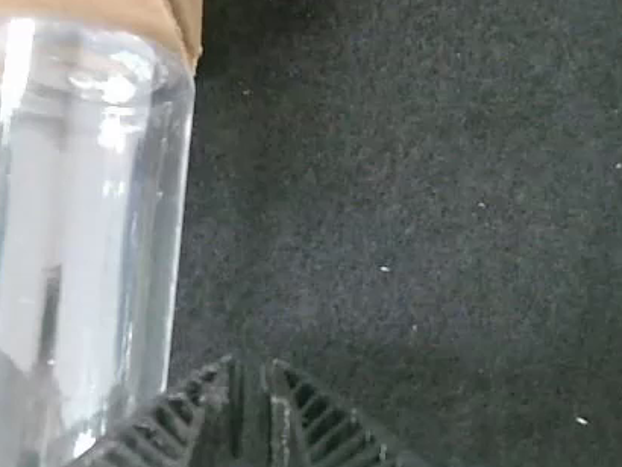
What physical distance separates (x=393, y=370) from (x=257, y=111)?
0.193 feet

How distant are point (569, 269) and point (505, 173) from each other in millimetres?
23

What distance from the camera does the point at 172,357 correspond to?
138mm

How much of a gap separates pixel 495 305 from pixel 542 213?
0.067 ft

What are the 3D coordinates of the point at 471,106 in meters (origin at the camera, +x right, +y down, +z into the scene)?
(0.032, -0.025, 0.140)

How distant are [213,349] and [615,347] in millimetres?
79

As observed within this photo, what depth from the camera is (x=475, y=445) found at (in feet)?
0.442

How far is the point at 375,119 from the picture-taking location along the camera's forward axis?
0.460ft

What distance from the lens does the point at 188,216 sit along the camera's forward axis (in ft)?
0.460

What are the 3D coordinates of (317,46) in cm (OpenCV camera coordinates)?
(0.1, -3.8, 14.2)

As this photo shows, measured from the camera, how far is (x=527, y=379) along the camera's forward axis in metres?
0.136

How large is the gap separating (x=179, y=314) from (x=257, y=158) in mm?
35

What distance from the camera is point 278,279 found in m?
0.137

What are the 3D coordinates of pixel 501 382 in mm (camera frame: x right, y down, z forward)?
(38, 30, 136)

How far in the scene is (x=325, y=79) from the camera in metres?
0.141

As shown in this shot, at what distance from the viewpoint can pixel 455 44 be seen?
141mm

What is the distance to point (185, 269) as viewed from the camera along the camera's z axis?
13.9 cm
